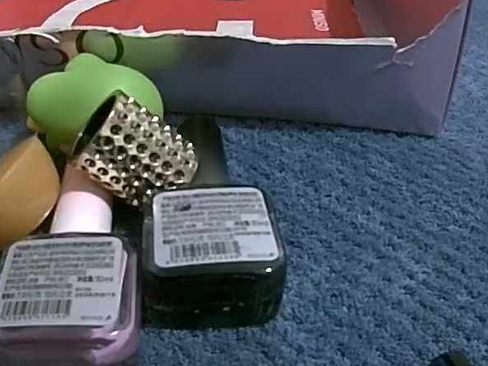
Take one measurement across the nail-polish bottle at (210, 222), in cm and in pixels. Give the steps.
True size ≈ 3.3 cm
Edges: (144, 222), (275, 222)
Size in the image = 275 − 144 = 131 px
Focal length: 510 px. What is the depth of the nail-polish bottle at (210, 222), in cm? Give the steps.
Distance = focal length × true size ÷ size in the image = 510 × 3.3 ÷ 131 = 12.8 cm
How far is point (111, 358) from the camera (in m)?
0.104
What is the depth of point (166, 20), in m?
0.290
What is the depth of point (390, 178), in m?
0.171
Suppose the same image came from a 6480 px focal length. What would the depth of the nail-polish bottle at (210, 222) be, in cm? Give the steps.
Distance = focal length × true size ÷ size in the image = 6480 × 3.3 ÷ 131 = 163.2 cm
